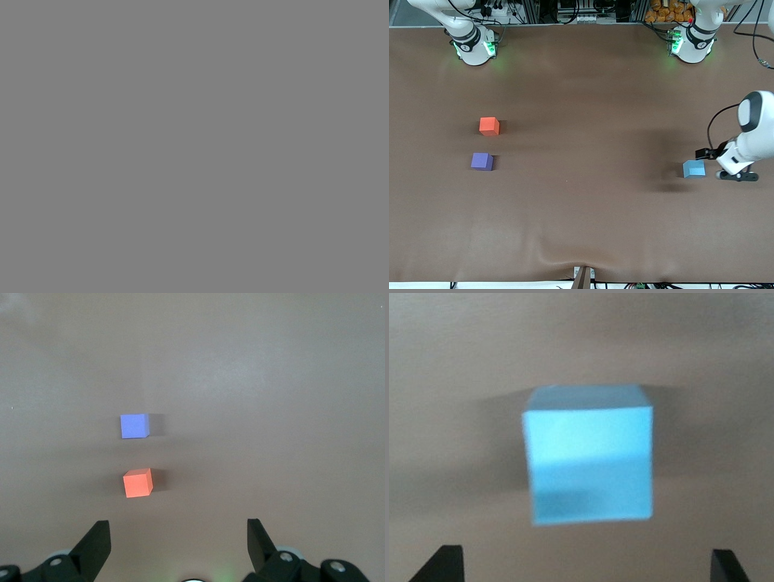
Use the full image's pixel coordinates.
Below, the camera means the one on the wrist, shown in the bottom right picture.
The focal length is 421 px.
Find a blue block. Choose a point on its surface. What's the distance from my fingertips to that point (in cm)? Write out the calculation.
Where the fingertips would meet: at (587, 573), depth: about 16.4 cm
Blue block: at (589, 457), depth: about 20.9 cm
Forward = object depth - fingertip depth = 20.9 - 16.4 = 4.5 cm
Right of the fingertips: about -0.2 cm
Down from the fingertips: about -4.1 cm
Straight-line distance = sqrt(forward^2 + right^2 + down^2) = sqrt(4.5^2 + (-0.2)^2 + (-4.1)^2) = 6.1 cm
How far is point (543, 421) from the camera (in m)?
0.202
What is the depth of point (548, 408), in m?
0.208
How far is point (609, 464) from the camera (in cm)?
21.0
